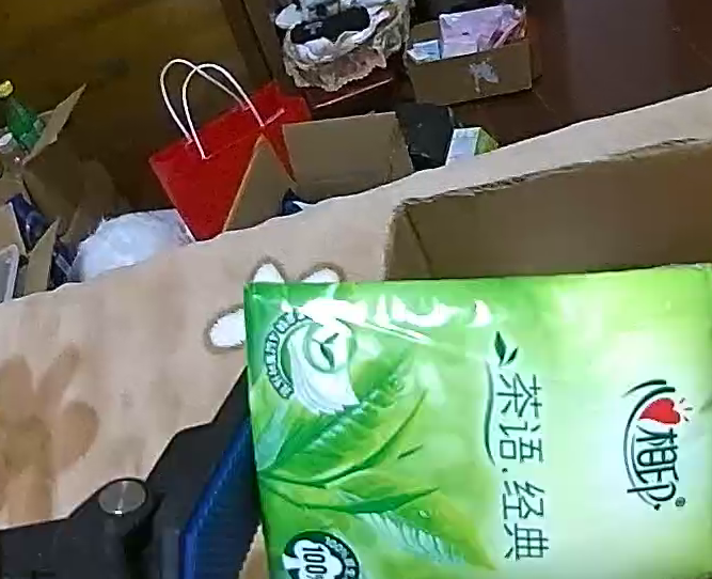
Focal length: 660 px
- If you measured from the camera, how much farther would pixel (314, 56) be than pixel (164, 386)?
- Approx. 76.9 centimeters
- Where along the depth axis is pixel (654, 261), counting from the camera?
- Approx. 28.0 centimeters
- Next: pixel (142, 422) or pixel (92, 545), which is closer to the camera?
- Pixel (92, 545)
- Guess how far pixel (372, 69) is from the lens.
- Approx. 118.9 centimeters
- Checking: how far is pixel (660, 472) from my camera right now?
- Approx. 8.5 centimeters
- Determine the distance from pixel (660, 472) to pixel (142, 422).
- Approx. 34.9 centimeters
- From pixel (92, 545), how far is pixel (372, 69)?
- Approx. 119.9 centimeters
